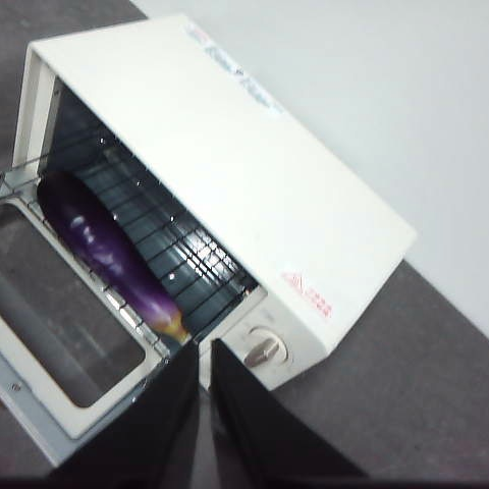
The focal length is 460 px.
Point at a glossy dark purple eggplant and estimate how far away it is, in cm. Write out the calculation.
Position in the image: (73, 209)
Endpoints: (96, 274), (132, 243)
Apparent size = √((132 - 96)² + (274 - 243)²) = 48 px
Physical size ≈ 4.6 cm
Depth = focal length × physical size / apparent size = 460 × 4.6 / 48 = 44.1 cm
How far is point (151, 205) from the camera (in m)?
0.596
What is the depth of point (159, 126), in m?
0.398
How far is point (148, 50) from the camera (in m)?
0.454
